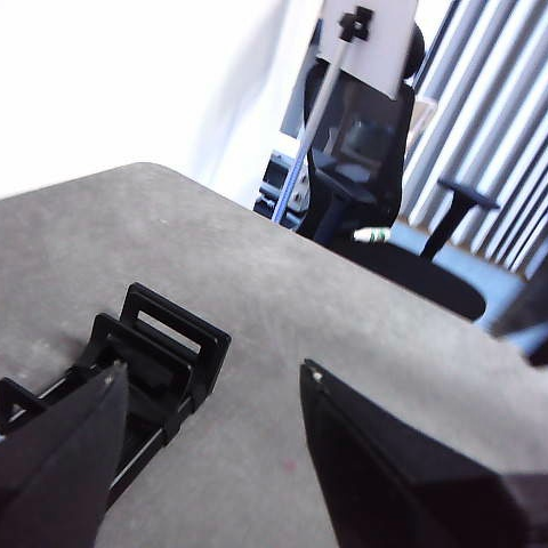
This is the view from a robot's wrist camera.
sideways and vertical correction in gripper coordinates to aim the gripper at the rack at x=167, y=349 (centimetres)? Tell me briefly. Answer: Move 4.6 cm to the left and 17.6 cm down.
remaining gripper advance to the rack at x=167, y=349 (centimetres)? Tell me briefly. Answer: Close to 33.7 cm.
